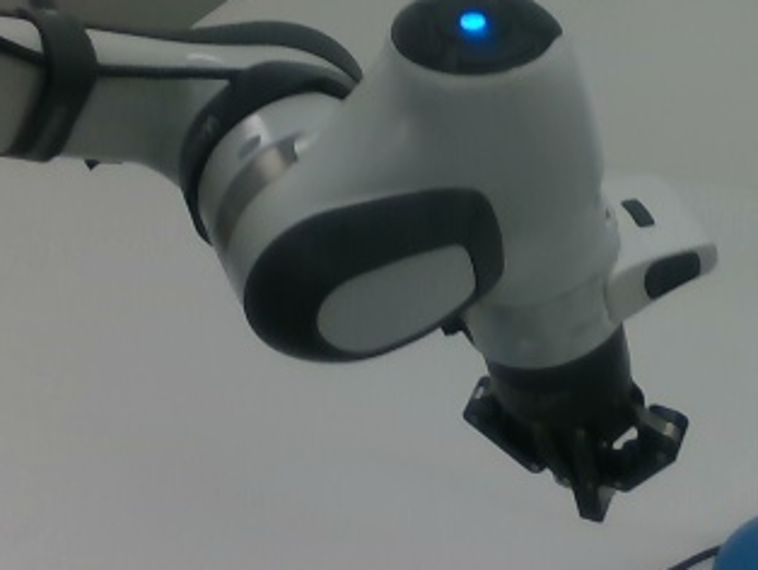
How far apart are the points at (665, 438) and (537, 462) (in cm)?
8.7
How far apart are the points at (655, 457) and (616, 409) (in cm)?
3.9
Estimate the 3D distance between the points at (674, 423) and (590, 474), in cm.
6.5
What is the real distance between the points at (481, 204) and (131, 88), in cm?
16.6
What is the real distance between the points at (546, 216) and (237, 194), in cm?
13.2
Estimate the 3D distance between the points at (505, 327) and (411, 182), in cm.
11.2
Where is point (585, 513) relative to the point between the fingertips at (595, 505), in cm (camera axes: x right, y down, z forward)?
-0.6, 0.2, -1.2
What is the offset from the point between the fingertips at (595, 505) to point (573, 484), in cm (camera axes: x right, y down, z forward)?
-1.3, -1.8, -3.0
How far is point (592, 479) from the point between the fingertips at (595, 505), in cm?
5.1
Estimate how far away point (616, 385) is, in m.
0.751
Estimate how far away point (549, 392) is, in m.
0.730
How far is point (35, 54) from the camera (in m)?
0.610
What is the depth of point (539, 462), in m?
0.829
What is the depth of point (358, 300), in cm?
60.7
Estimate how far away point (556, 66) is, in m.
0.608
